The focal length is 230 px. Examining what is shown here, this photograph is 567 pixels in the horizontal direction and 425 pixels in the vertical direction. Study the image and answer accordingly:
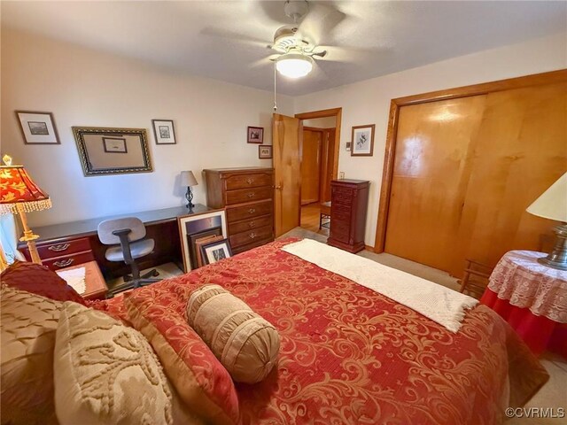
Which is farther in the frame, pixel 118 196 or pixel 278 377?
pixel 118 196

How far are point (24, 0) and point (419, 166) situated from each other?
3.72 meters

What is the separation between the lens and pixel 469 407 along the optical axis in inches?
30.0

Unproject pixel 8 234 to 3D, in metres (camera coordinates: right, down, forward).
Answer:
(-2.03, 0.16, 1.67)

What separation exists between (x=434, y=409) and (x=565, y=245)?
69.0 inches

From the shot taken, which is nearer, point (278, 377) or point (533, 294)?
point (278, 377)

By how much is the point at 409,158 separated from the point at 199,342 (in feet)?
10.0

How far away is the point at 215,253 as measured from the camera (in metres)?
2.78

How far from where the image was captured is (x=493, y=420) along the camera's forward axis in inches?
33.4

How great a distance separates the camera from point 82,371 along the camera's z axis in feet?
1.58

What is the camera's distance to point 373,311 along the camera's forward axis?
1.16 meters

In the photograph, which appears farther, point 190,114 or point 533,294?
point 190,114

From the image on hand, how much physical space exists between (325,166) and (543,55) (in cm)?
440

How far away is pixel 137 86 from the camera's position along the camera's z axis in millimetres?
2508

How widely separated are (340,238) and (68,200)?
3273 mm

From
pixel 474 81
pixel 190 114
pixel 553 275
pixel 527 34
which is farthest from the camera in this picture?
pixel 190 114

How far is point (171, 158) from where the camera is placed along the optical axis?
2.87 metres

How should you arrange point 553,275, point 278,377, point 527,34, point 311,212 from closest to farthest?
point 278,377, point 553,275, point 527,34, point 311,212

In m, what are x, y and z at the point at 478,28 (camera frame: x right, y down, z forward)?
(1.53, -1.44, 1.77)

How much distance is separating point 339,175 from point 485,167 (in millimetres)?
1755

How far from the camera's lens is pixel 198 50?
7.18ft

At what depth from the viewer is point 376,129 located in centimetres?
308

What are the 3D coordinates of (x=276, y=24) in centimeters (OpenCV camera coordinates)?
(-5, -141, 169)
